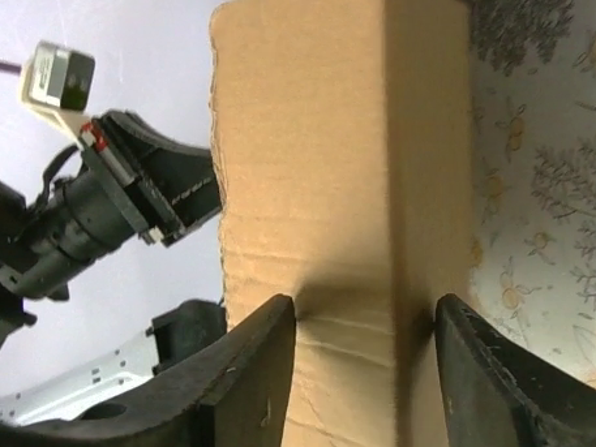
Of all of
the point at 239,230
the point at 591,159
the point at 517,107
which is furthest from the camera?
the point at 517,107

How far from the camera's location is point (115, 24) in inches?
30.39

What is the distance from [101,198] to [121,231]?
27mm

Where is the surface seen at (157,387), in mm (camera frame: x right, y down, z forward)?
(-20, 24, 86)

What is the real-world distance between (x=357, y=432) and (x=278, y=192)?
0.210 feet

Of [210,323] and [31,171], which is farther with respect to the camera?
[31,171]

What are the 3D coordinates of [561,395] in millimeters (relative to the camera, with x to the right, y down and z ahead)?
(36, 23, 72)

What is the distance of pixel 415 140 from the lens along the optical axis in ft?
0.436

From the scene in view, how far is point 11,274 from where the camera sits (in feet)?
1.380

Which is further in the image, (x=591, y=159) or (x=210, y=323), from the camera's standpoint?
(x=210, y=323)

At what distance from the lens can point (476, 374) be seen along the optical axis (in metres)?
0.086

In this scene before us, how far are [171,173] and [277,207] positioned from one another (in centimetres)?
27.8

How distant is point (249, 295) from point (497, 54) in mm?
199

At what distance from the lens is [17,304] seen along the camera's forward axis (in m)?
0.445

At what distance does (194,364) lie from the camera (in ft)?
0.315

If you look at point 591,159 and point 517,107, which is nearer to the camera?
point 591,159

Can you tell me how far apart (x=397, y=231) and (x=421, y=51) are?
0.046 meters

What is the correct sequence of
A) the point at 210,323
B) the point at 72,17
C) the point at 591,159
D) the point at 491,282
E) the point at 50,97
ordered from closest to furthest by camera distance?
the point at 591,159 → the point at 491,282 → the point at 50,97 → the point at 210,323 → the point at 72,17

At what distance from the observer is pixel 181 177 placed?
416 mm

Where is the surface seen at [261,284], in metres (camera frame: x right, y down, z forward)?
(-0.010, 0.017, 0.158)

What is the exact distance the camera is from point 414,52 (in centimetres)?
13.3

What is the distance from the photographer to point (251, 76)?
154 mm

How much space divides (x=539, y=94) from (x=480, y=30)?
57mm
